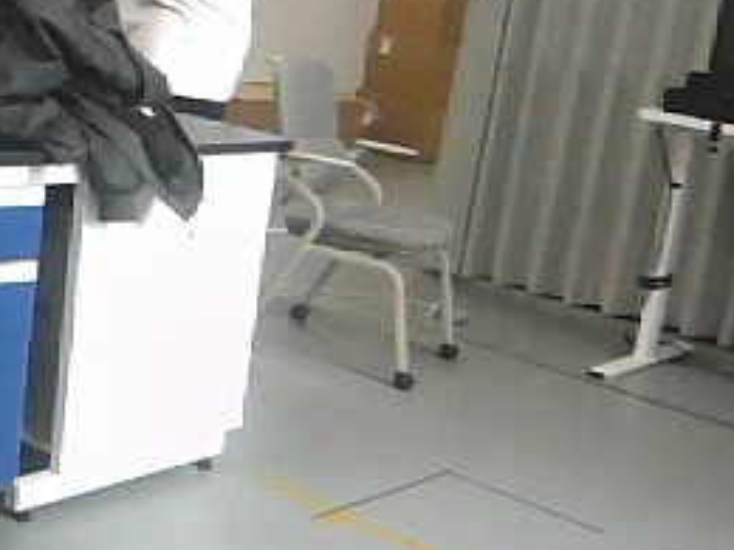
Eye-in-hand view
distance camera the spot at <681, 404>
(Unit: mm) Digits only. 4270
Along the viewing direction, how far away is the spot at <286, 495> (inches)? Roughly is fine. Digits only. 119
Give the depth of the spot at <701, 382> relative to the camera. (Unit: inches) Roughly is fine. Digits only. 180
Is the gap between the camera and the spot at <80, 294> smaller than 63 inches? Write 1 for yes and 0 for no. 0
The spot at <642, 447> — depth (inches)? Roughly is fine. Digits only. 149
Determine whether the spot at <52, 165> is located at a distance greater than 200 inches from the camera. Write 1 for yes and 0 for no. 0
